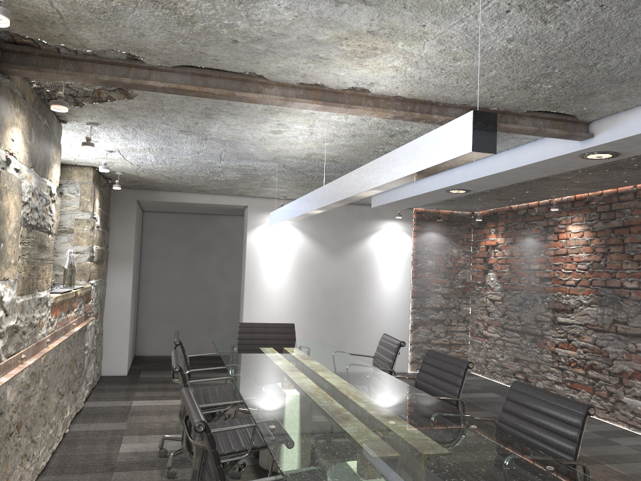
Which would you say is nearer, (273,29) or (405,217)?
(273,29)

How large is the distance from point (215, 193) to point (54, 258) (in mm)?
2129

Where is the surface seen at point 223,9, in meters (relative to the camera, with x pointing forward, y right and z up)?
(1.85, -0.32, 0.77)

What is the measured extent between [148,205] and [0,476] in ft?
15.9

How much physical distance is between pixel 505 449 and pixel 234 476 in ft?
6.62

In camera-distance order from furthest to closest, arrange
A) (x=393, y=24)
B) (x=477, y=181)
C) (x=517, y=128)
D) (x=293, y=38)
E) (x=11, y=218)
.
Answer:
(x=477, y=181), (x=517, y=128), (x=11, y=218), (x=293, y=38), (x=393, y=24)

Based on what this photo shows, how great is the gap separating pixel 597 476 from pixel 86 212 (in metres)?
4.54

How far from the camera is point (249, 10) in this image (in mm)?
1848

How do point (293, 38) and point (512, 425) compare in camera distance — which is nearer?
point (293, 38)

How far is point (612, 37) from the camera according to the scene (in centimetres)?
194

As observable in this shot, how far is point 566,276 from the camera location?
443 centimetres

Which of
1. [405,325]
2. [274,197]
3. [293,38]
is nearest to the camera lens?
[293,38]

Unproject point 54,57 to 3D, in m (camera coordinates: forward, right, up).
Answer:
(2.32, -1.11, 0.77)

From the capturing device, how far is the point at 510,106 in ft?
9.10

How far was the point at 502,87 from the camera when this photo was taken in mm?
2510

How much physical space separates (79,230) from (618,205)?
14.5 ft

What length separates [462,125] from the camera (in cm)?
153

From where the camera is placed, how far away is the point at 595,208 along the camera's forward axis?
13.6 ft

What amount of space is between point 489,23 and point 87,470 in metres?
3.34

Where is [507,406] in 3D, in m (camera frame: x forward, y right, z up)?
(2.45, 0.82, -0.73)

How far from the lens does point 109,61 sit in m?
2.36

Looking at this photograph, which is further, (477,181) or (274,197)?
(274,197)

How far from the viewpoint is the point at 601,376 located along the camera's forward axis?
402 cm
